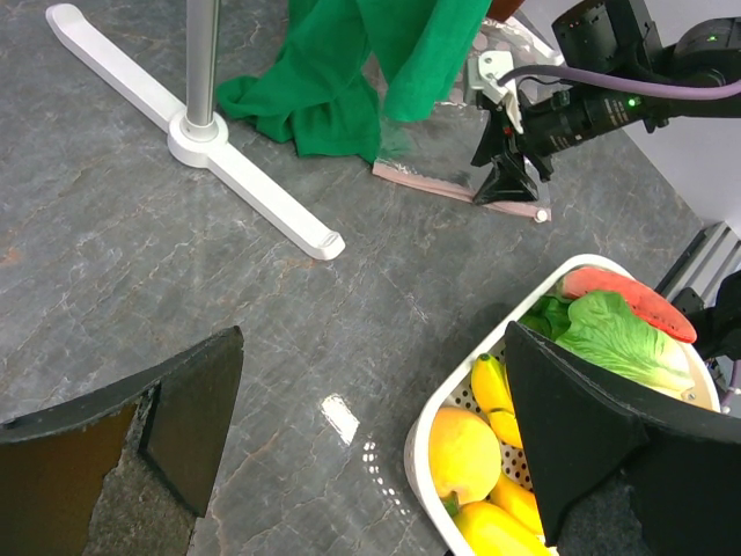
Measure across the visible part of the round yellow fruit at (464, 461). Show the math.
Actual size ≈ 7.6 cm
Edge pixels: (464, 410), (464, 503)
Apparent size = 503 - 410 = 93 px
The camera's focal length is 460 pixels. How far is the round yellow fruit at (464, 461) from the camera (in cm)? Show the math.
Depth = focal length · actual size / apparent size = 460 · 7.6 / 93 = 37.6 cm
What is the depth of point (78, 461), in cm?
6.9
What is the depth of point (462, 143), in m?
0.619
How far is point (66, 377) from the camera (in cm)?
35.8
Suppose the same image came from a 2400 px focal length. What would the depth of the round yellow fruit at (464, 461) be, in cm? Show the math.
Depth = focal length · actual size / apparent size = 2400 · 7.6 / 93 = 196.1 cm
